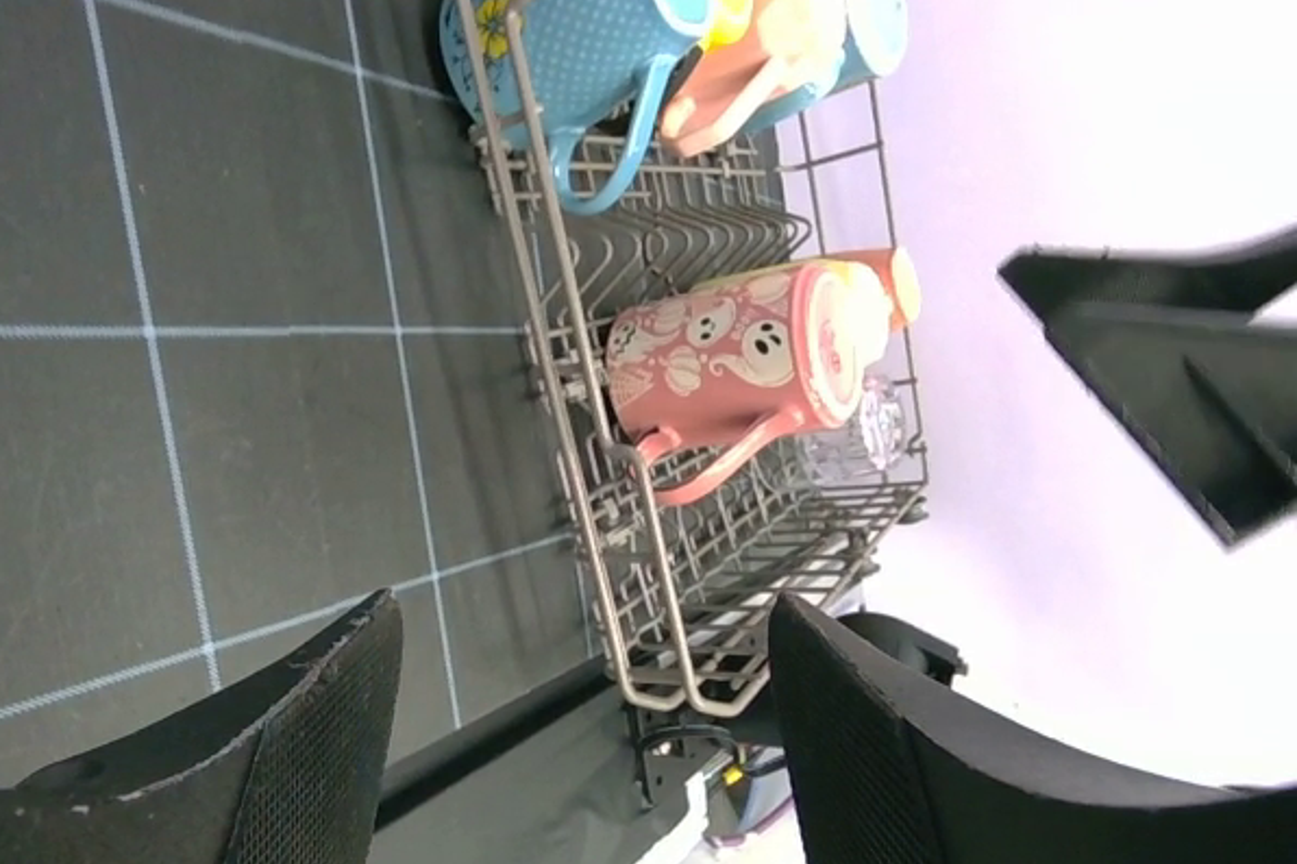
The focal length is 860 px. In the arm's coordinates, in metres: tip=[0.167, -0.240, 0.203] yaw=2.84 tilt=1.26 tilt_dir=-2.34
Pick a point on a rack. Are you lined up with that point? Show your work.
Rack: at (734, 560)
Going straight down, the gripper lands at: (78, 629)
Error right in the picture ≈ 0.409 m
Error up in the picture ≈ 0.050 m
Picture right, in the arm's axes = (cos(yaw), sin(yaw)) = (cos(2.84), sin(2.84)) = (-0.955, 0.297)
Picture up, in the arm's axes = (-sin(yaw), cos(yaw)) = (-0.297, -0.955)
Move = error right × picture right + error up × picture up = 0.409 × (-0.955, 0.297) + 0.050 × (-0.297, -0.955) = (-0.405, 0.074) m
Goal = tip + move = (0.167, -0.240) + (-0.405, 0.074) = (-0.238, -0.166) m
Distance to move = √((-0.405)² + 0.074²) = 0.412 m
Lined up (within 0.02 m)? 0.412 ≥ 0.02, so no
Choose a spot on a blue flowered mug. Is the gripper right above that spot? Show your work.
Blue flowered mug: at (608, 48)
Going straight down, the gripper lands at: (78, 629)
Error right in the picture ≈ 0.142 m
Error up in the picture ≈ 0.237 m
Picture right, in the arm's axes = (cos(yaw), sin(yaw)) = (cos(2.84), sin(2.84)) = (-0.955, 0.297)
Picture up, in the arm's axes = (-sin(yaw), cos(yaw)) = (-0.297, -0.955)
Move = error right × picture right + error up × picture up = 0.142 × (-0.955, 0.297) + 0.237 × (-0.297, -0.955) = (-0.206, -0.184) m
Goal = tip + move = (0.167, -0.240) + (-0.206, -0.184) = (-0.039, -0.424) m
Distance to move = √((-0.206)² + (-0.184)²) = 0.276 m
Lined up (within 0.02 m)? 0.276 ≥ 0.02, so no
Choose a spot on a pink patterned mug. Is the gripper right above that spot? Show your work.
Pink patterned mug: at (738, 364)
Going straight down, the gripper lands at: (78, 629)
Error right in the picture ≈ 0.254 m
Error up in the picture ≈ 0.132 m
Picture right, in the arm's axes = (cos(yaw), sin(yaw)) = (cos(2.84), sin(2.84)) = (-0.955, 0.297)
Picture up, in the arm's axes = (-sin(yaw), cos(yaw)) = (-0.297, -0.955)
Move = error right × picture right + error up × picture up = 0.254 × (-0.955, 0.297) + 0.132 × (-0.297, -0.955) = (-0.282, -0.051) m
Goal = tip + move = (0.167, -0.240) + (-0.282, -0.051) = (-0.115, -0.291) m
Distance to move = √((-0.282)² + (-0.051)²) = 0.287 m
Lined up (within 0.02 m)? 0.287 ≥ 0.02, so no
